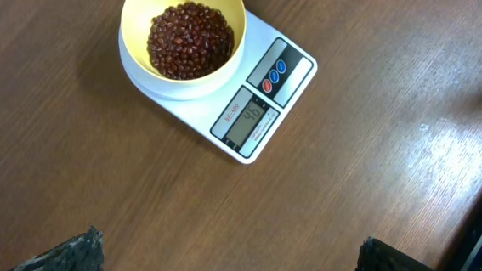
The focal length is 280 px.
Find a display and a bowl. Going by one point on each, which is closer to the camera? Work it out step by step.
Display: pixel (252, 114), depth ≈ 32.0 cm
Bowl: pixel (163, 85), depth ≈ 27.1 cm
Comparison: 27.1 < 32.0
Closer: bowl
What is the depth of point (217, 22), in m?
0.298
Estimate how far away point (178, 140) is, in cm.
33.5
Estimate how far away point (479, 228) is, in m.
0.317
